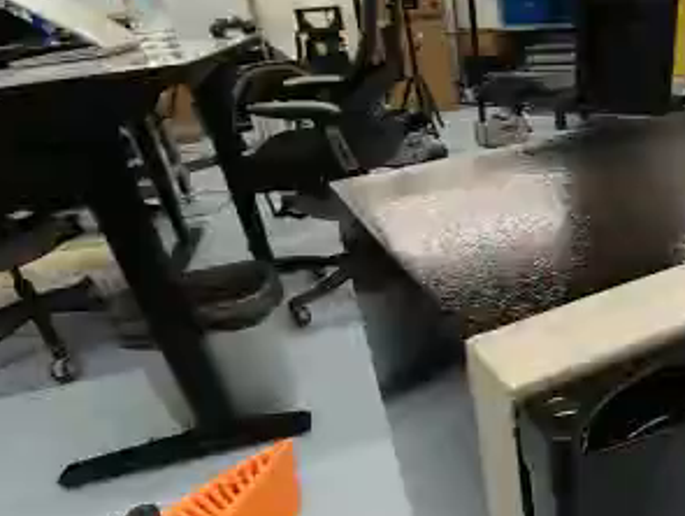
1. Do you think the spot at (321,447) or the desk located at (12,87) is closer to the camera?
the desk located at (12,87)
2. The desk located at (12,87) to the office chair located at (323,145), how far? Round it.
0.8 meters
3. what depth is the spot at (103,133) at
Round it.
1.1 meters
